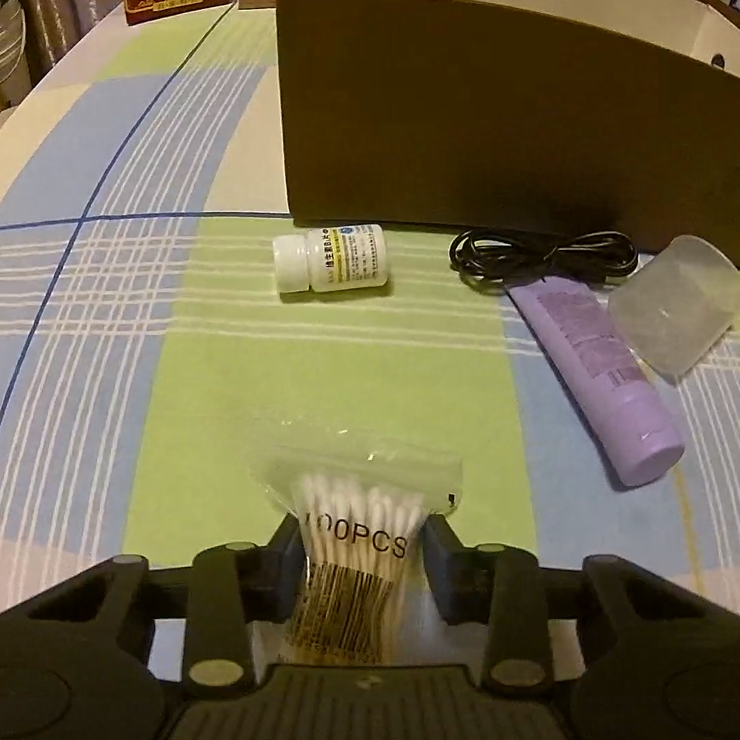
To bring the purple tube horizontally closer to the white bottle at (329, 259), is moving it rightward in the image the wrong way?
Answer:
yes
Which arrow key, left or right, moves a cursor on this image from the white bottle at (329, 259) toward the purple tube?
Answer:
right
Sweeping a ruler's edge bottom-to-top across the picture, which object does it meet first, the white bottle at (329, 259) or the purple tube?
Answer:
the purple tube
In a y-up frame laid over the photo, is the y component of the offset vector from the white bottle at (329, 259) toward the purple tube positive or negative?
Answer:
negative
